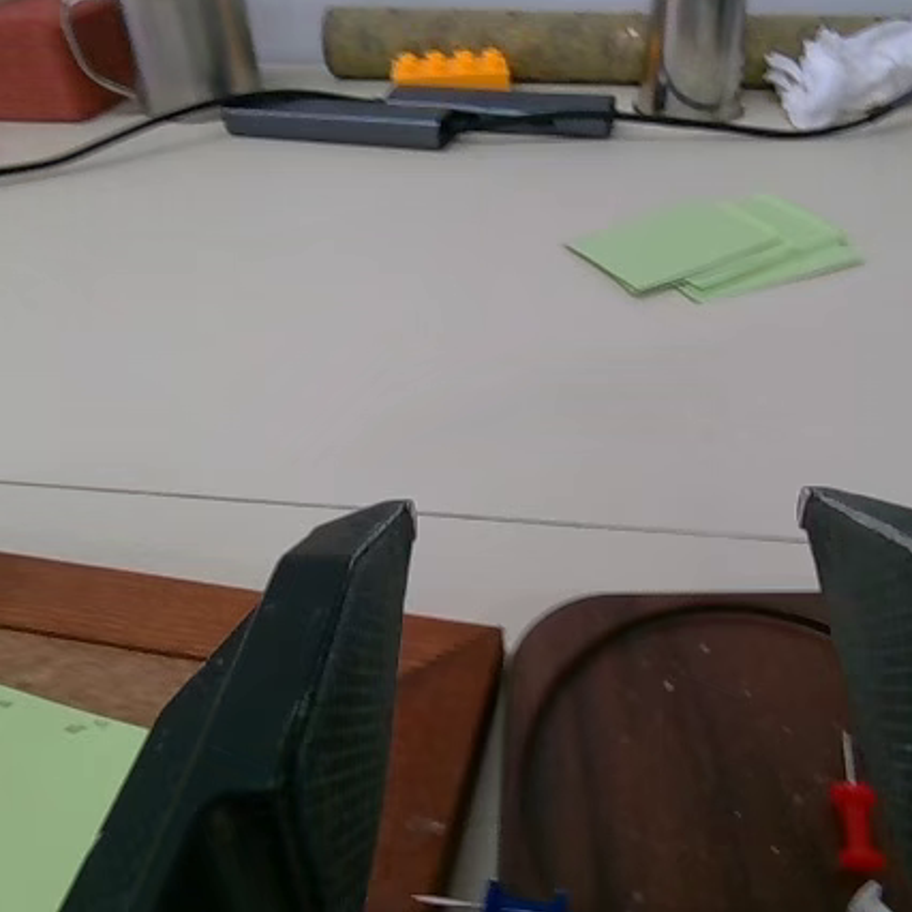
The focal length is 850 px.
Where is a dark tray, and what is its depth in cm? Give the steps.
Position in the image: (690, 754)
Endpoints: (504, 770), (842, 770)
Apparent size = 842 - 504 = 338 px
Physical size ≈ 6.1 cm
Distance from the camera = focal length · physical size / apparent size = 850 · 6.1 / 338 = 15.3 cm
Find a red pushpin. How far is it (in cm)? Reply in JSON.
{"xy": [853, 818], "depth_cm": 14.0}
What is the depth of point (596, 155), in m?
0.455
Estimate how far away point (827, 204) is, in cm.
39.5
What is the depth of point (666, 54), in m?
0.472
